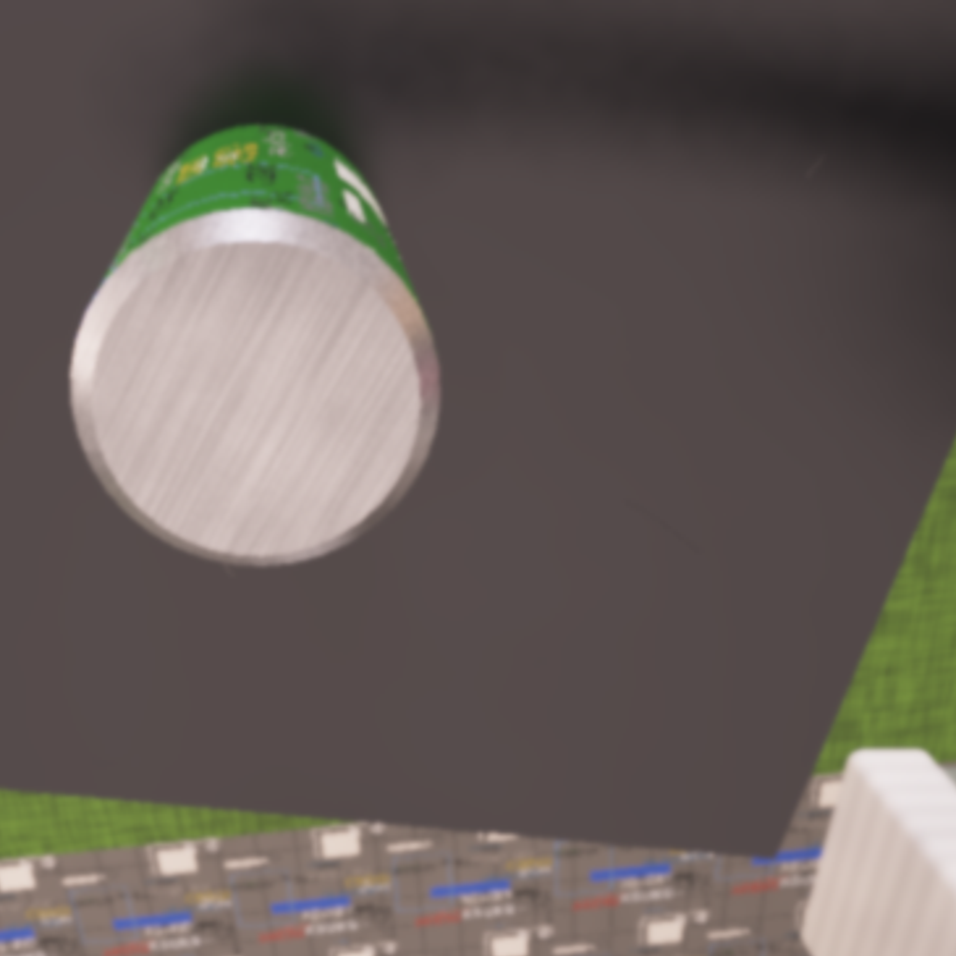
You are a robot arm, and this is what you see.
Straight-line range from the fingertips to the can: twelve centimetres.
To line the gripper up with point column 828, row 711, it needs to move eighteen centimetres right.
Aligning the TCP with point column 724, row 449 requires a shift to the right.
The axial distance from the jaws to point column 828, row 711 is twenty-five centimetres.
